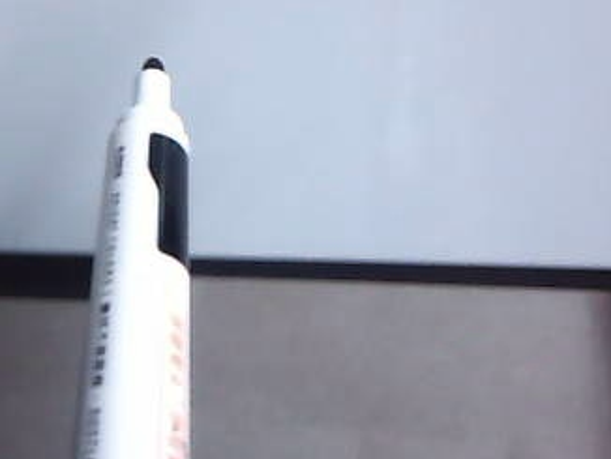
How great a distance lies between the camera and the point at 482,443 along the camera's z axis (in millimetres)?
1209

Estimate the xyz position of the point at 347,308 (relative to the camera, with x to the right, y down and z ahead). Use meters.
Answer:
(0.069, 0.131, 1.438)

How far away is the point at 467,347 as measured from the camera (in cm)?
134.9

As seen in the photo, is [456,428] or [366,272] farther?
[456,428]

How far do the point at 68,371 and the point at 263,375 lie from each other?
0.324 meters

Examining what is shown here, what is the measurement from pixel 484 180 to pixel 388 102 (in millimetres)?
65

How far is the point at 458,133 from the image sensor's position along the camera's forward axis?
42.3 cm

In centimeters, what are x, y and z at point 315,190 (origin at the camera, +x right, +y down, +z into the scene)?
(0.5, -2.1, 45.4)

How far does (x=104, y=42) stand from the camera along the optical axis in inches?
16.15

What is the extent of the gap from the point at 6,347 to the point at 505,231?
116.6 centimetres

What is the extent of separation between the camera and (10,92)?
436 mm

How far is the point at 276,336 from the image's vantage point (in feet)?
4.591

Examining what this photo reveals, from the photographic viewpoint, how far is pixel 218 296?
148.3 cm

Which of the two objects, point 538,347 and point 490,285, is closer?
point 490,285

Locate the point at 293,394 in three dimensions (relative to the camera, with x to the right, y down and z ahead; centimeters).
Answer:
(-1.9, 24.9, 130.1)

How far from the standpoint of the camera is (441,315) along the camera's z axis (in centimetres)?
140.8

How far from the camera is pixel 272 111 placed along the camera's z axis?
42.6 centimetres

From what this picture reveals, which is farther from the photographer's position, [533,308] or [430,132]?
[533,308]

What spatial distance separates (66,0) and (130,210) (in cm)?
30.5

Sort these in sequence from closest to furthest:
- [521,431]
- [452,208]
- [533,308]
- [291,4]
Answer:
[291,4] < [452,208] < [521,431] < [533,308]

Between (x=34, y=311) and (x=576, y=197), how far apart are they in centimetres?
122.9

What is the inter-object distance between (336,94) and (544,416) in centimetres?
93.8

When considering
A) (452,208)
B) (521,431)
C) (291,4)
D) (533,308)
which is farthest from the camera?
(533,308)
